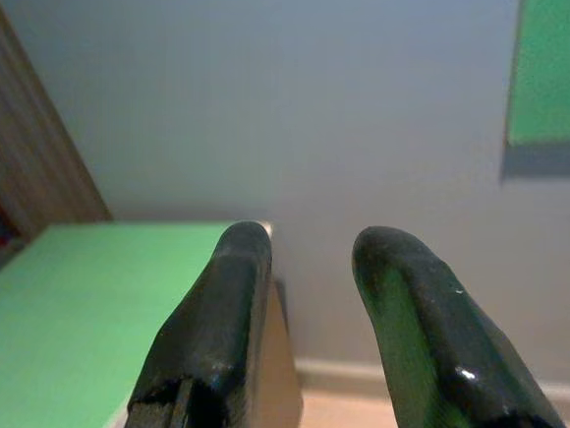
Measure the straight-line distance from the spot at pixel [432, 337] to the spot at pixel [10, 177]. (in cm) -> 107.9 cm.
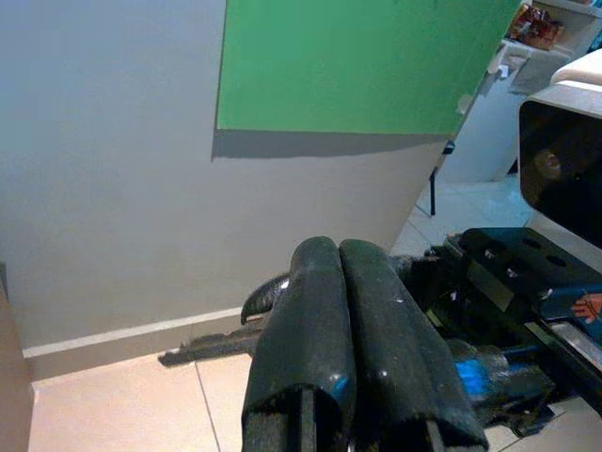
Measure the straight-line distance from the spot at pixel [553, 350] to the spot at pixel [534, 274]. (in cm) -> 2.2 cm.
